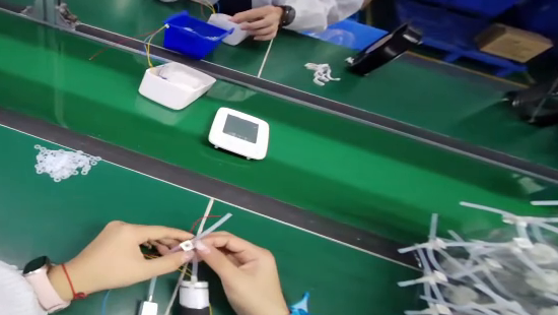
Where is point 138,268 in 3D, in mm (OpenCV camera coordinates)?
(-109, 127, 248)

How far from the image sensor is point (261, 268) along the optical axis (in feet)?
1.02

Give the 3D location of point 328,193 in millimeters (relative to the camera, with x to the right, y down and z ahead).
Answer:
(63, 68, 527)

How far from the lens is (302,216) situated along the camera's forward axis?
18.52 inches

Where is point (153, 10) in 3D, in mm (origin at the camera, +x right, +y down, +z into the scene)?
(-294, -502, 781)

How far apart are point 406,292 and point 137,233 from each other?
35.3cm

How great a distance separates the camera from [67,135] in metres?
0.37

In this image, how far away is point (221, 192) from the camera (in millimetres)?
428

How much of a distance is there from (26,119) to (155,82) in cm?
21.9

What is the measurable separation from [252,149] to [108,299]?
0.34 metres

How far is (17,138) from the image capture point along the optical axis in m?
0.32

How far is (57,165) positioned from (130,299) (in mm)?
217

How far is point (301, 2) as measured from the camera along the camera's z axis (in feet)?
2.76

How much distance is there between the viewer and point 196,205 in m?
0.39

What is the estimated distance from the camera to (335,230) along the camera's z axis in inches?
18.97

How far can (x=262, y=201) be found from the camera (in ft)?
1.49

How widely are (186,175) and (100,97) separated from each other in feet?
0.90
